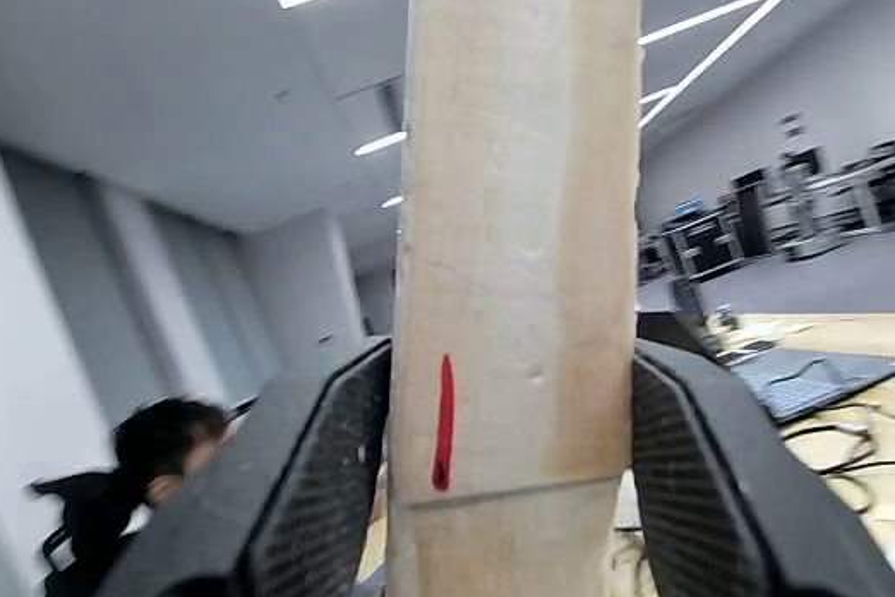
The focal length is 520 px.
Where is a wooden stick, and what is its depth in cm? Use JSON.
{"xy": [513, 340], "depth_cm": 8.2}
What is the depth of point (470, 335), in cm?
8.0
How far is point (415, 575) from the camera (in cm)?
8.3
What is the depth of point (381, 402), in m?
0.085
